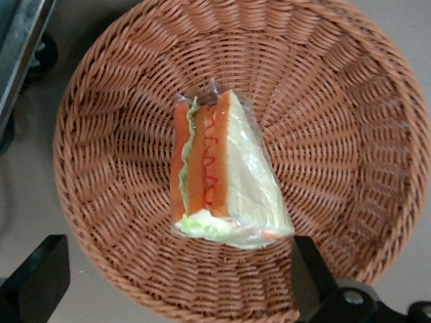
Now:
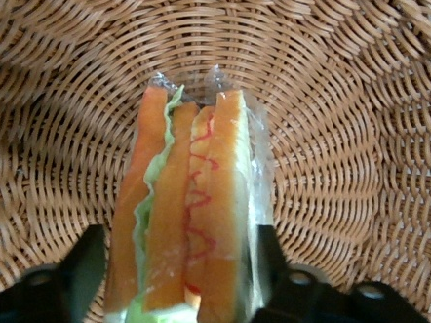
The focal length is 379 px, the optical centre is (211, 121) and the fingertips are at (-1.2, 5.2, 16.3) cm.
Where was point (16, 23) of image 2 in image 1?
[108, 66]
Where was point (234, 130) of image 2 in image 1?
[226, 117]
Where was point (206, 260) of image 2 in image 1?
[214, 188]
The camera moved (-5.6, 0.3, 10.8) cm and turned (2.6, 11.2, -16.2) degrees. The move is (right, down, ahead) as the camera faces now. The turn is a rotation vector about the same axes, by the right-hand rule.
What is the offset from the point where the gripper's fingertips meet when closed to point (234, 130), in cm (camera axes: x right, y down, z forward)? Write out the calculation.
Same point in image 1: (226, 117)
Lens distortion: small
Without the rotation = (226, 117) rotated by (-2.6, -11.2, 16.2) degrees = (150, 128)
Disparity in x = 150 − 234 = -84 px
Pixels from centre = 150 − 211 = -61 px
Depth = (focal length × move right − pixels from centre × move ahead) / disparity = (379 × (-5.6) − (-61) × 10.8) / (-84) = (-2122.4 − (-658.8)) / (-84) = -1463.6 / (-84) = 17.4 cm
Right of the camera = (x − centre x) × depth / focal length = (234 − 211) × 17.4 / 379 = 1.1 cm
Down from the camera = (y − centre y) × depth / focal length = (130 − 121) × 17.4 / 379 = 0.4 cm
Offset = (right, down, depth) − fingertips = (1.1, 0.4, 17.4) − (-1.2, 5.2, 16.3) = (2.3, -4.8, 1.1) cm
If I closed now, would that point be between the fingertips? no
